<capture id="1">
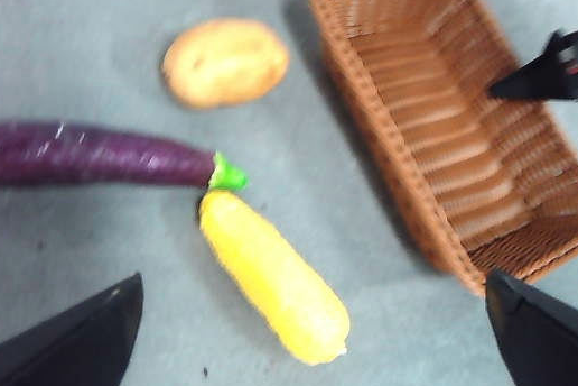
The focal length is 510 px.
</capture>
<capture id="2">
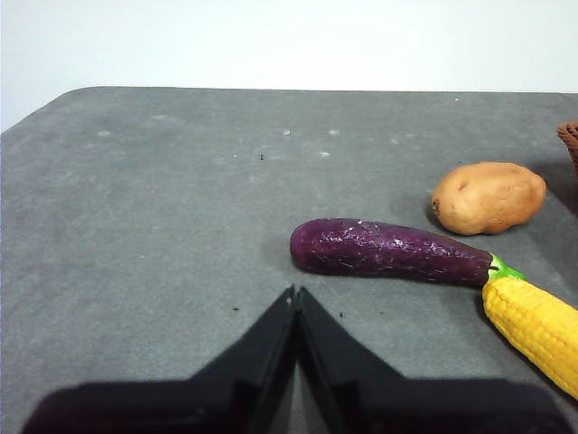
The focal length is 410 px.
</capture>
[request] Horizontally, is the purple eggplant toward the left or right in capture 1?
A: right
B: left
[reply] B
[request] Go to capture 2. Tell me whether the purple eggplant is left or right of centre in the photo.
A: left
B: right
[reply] B
